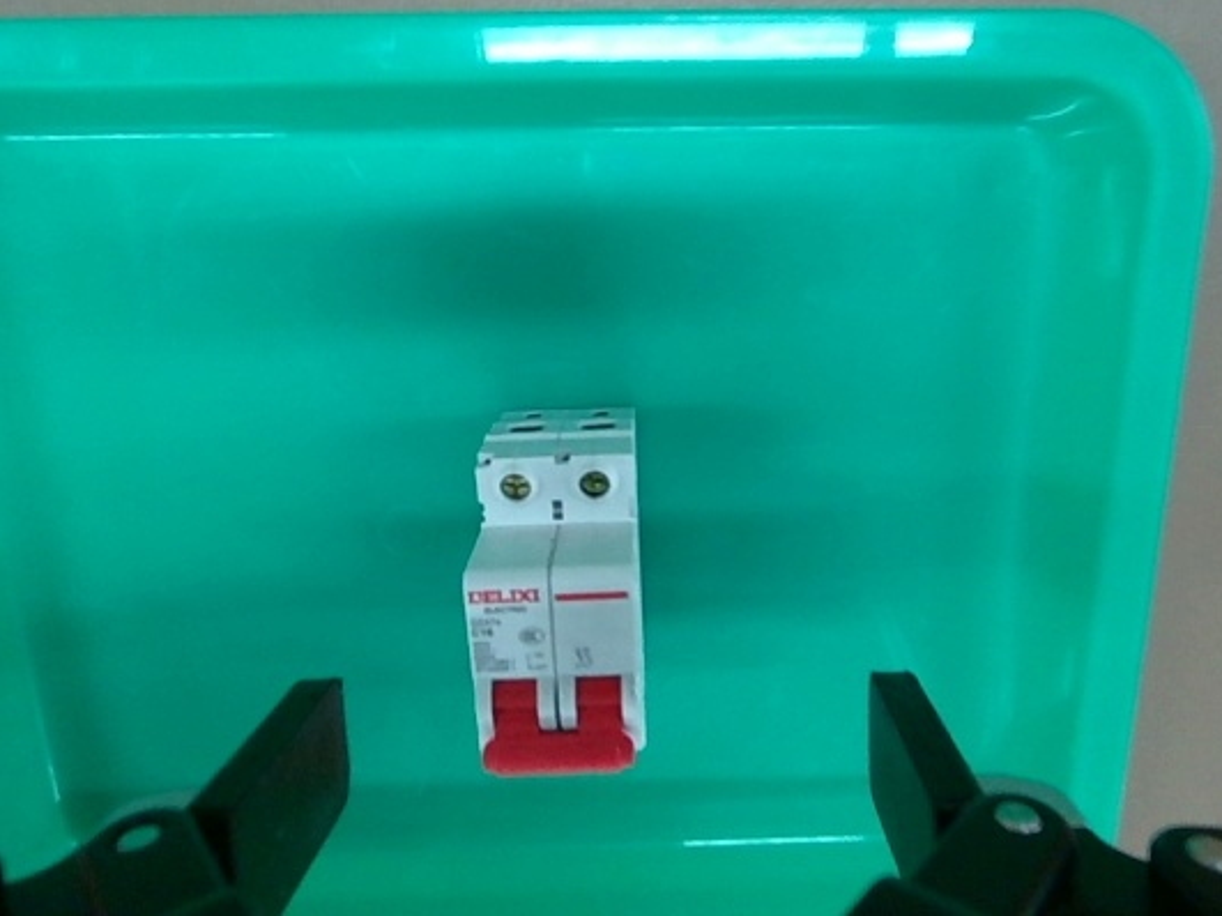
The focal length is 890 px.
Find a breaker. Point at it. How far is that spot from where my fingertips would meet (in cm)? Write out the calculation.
Where the fingertips would meet: pixel (607, 691), depth ≈ 16.4 cm
Breaker: pixel (560, 569), depth ≈ 18.5 cm
Ahead = object depth − fingertip depth = 18.5 − 16.4 = 2.1 cm
Right of the fingertips ≈ -1.1 cm
Down from the fingertips ≈ -1.8 cm
Distance = √(ahead² + right² + down²) = √(2.1² + (-1.1)² + (-1.8)²) = 3.0 cm
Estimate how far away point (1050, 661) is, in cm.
24.1
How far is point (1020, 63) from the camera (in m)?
0.190
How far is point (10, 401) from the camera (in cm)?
23.4
